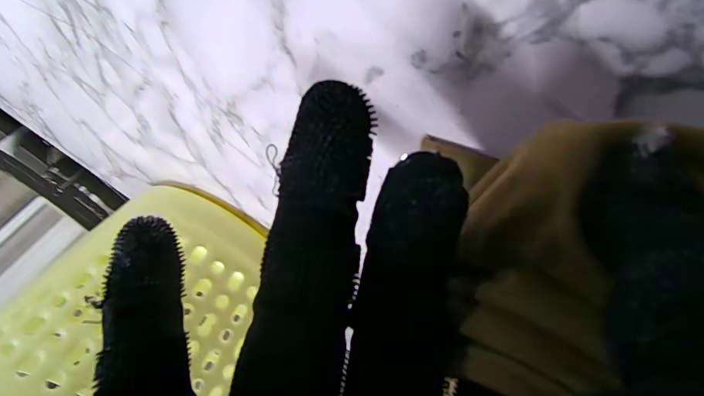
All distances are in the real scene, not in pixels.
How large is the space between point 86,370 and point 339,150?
256 mm

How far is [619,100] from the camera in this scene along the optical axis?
11.6cm

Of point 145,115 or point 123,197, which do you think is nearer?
point 145,115

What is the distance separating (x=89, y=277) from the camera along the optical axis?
29.0 centimetres

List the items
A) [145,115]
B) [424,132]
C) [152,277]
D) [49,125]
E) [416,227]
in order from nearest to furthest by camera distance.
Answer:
1. [416,227]
2. [152,277]
3. [424,132]
4. [145,115]
5. [49,125]

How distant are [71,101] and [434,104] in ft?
0.979

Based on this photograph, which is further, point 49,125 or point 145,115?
point 49,125

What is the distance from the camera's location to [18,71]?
32.7cm

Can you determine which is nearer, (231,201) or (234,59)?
(234,59)

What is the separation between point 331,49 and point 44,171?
43.4 cm

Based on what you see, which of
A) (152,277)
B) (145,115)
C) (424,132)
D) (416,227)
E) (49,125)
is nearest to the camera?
(416,227)

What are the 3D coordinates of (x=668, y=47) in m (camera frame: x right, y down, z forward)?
(0.079, -0.037, 0.099)

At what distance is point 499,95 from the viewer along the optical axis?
13.5cm

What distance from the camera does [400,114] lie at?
0.165 meters

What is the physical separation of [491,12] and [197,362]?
277 mm

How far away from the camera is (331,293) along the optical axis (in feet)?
0.277

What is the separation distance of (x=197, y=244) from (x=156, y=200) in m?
0.056

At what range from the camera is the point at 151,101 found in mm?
261

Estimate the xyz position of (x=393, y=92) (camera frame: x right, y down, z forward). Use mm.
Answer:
(16, -40, 157)

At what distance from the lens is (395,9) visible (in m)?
0.129

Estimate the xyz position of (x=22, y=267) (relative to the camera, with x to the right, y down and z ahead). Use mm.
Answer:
(-327, 69, 435)

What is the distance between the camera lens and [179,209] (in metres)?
0.326

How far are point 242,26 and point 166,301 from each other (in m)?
0.111
